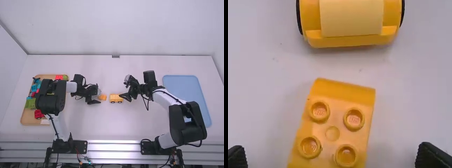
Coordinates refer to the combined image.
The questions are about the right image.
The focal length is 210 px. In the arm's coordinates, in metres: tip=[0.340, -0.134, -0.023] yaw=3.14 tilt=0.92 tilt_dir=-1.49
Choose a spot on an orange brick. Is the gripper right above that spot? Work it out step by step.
Orange brick: pixel (331, 133)
Spot straight below the gripper: (331, 155)
Gap right in the picture ≈ 0.000 m
Gap up in the picture ≈ 0.009 m
Picture right, in the arm's axes = (cos(yaw), sin(yaw)) = (cos(3.14), sin(3.14)) = (-1.000, 0.002)
Picture up, in the arm's axes = (-sin(yaw), cos(yaw)) = (-0.002, -1.000)
Move = gap right * picture right + gap up * picture up = 0.000 * (-1.000, 0.002) + 0.009 * (-0.002, -1.000) = (0.000, -0.009) m
Goal = tip + move = (0.340, -0.134) + (0.000, -0.009) = (0.340, -0.143) m
Distance to move = sqrt(0.000^2 + (-0.009)^2) = 0.009 m
Lined up (within 0.02 m)? 0.009 < 0.02, so yes
